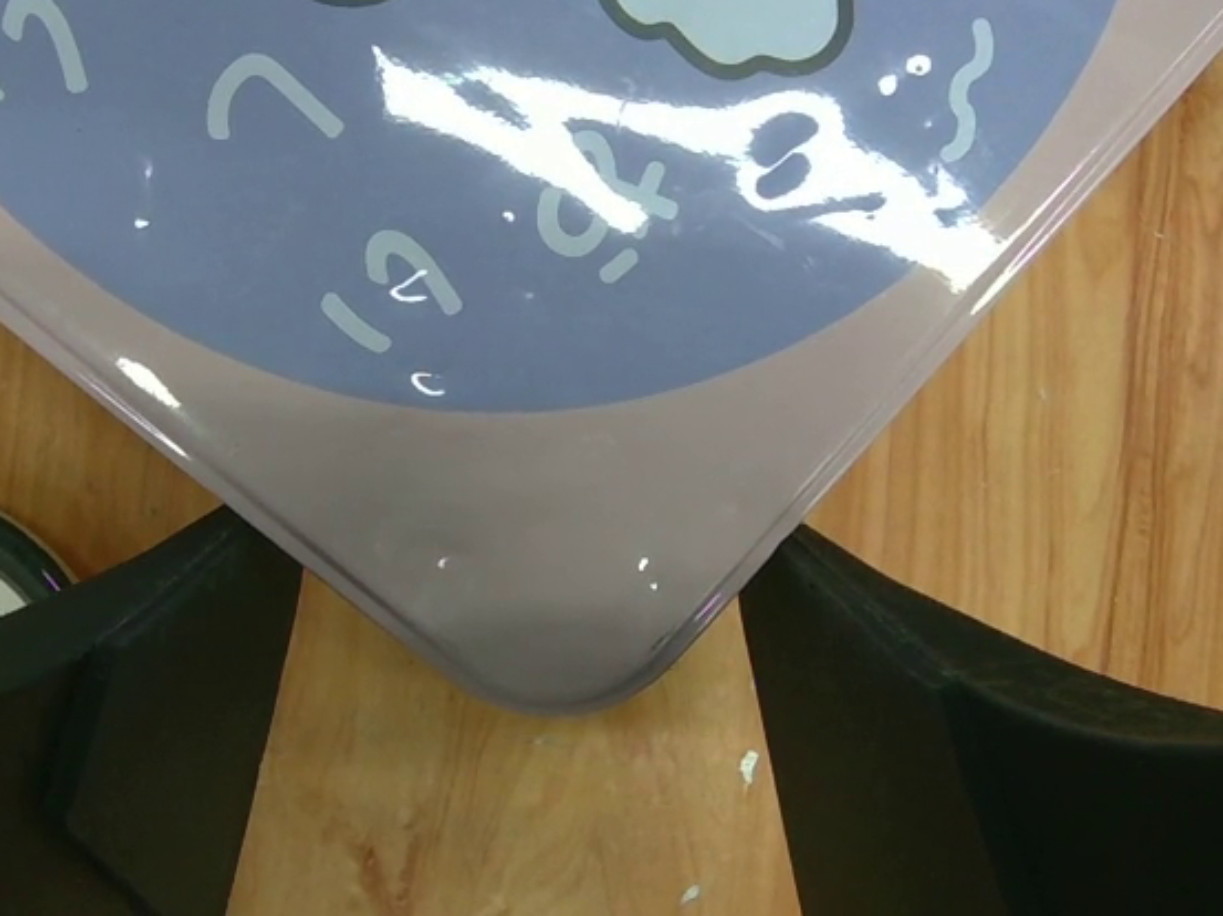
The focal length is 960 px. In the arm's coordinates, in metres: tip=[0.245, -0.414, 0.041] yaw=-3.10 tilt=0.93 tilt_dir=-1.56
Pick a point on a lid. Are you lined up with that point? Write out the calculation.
Lid: at (503, 182)
Spot straight below the gripper: (518, 515)
Error right in the picture ~ -0.003 m
Error up in the picture ~ 0.042 m
Picture right, in the arm's axes = (cos(yaw), sin(yaw)) = (cos(-3.10), sin(-3.10)) = (-0.999, -0.042)
Picture up, in the arm's axes = (-sin(yaw), cos(yaw)) = (0.042, -0.999)
Move = error right * picture right + error up * picture up = -0.003 * (-0.999, -0.042) + 0.042 * (0.042, -0.999) = (0.005, -0.042) m
New position = tip + move = (0.245, -0.414) + (0.005, -0.042) = (0.250, -0.456) m
Length of the move = sqrt(0.005**2 + (-0.042)**2) = 0.042 m
Lined up (within 0.02 m)? 0.042 >= 0.02, so no
